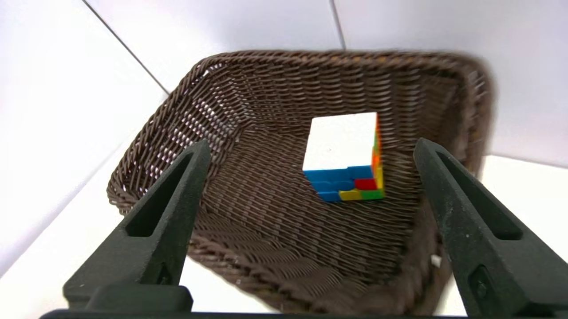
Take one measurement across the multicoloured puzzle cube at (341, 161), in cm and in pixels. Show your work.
Actual size ≈ 7.7 cm
Edge pixels: (337, 115), (345, 200)
Apparent size = √((345 − 337)² + (200 − 115)²) = 85 px
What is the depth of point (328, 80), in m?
0.267
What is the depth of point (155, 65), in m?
0.482
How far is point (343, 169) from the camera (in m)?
0.222
